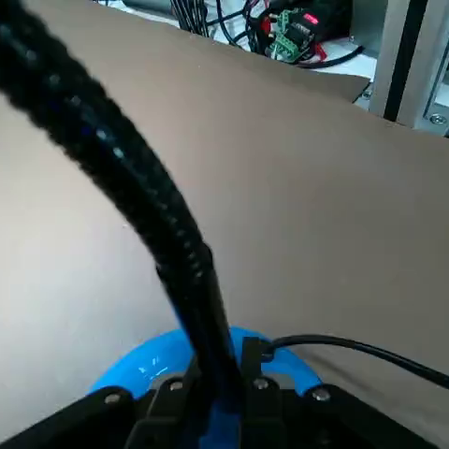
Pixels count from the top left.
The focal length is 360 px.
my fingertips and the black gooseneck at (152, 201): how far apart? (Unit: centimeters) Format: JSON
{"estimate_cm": 11.6}
